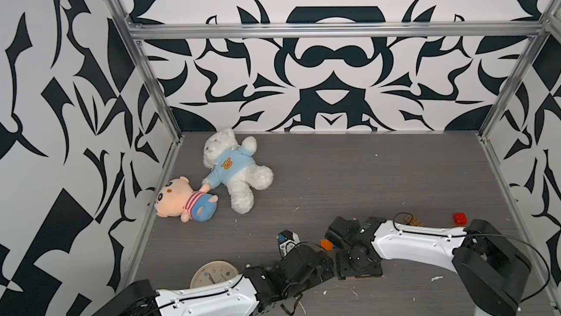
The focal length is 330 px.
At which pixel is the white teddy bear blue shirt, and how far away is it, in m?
(242, 175), 1.018 m
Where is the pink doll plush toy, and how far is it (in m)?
(199, 205), 0.945 m
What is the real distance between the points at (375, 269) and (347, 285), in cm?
10.8
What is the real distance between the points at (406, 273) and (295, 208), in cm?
37.4
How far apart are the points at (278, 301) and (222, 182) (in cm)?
52.1
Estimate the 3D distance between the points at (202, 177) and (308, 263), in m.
0.554
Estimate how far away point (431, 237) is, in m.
0.559
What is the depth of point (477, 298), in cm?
50.2
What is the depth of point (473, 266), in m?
0.470
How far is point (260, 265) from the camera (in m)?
0.671
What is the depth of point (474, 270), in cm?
48.3
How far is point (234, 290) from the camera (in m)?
0.557
